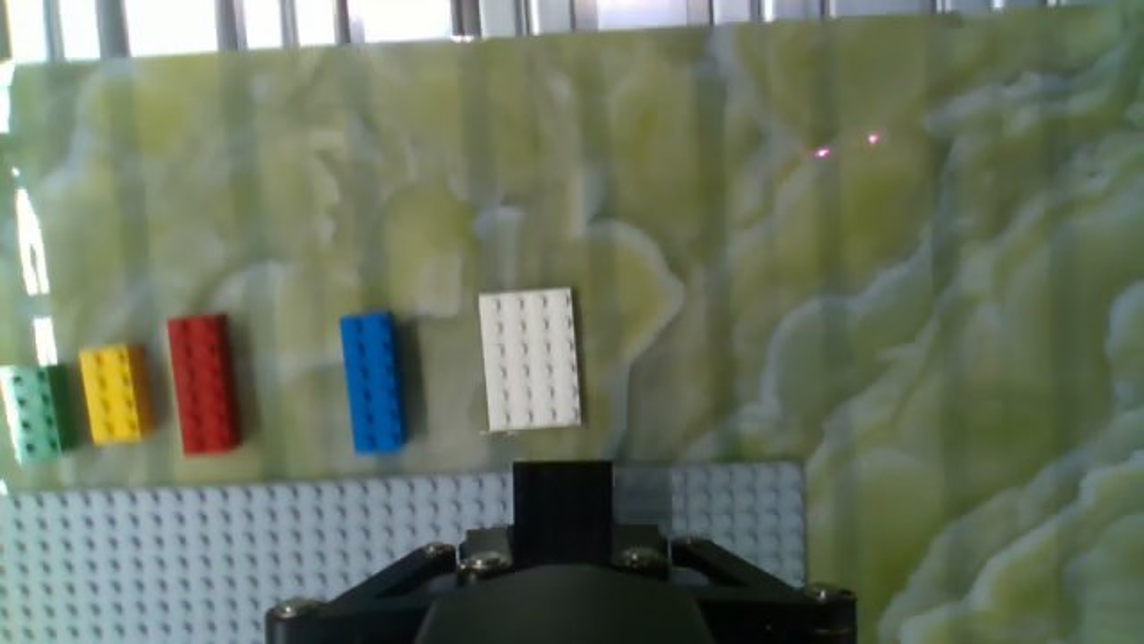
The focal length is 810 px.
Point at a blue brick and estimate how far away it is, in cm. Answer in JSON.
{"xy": [367, 330], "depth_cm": 27.2}
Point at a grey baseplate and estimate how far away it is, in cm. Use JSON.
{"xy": [165, 564], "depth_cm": 28.4}
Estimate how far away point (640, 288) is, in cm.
28.3
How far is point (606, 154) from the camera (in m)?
0.280
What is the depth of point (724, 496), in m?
0.285
